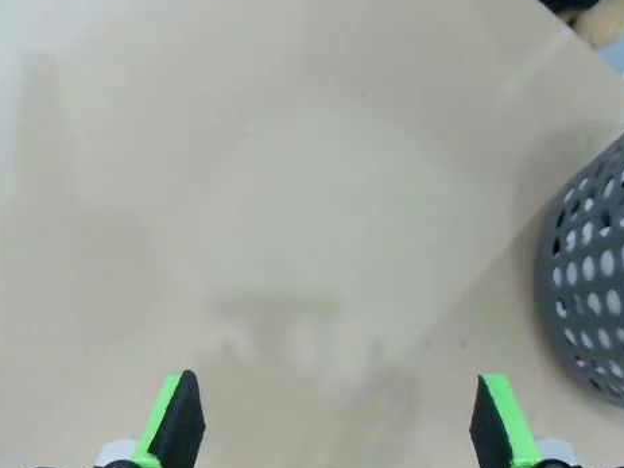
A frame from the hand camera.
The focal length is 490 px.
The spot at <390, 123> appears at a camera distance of 13.6 inches.
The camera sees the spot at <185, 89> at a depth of 13.1 inches.
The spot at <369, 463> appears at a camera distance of 11.8 inches.
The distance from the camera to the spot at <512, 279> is 13.1 inches.
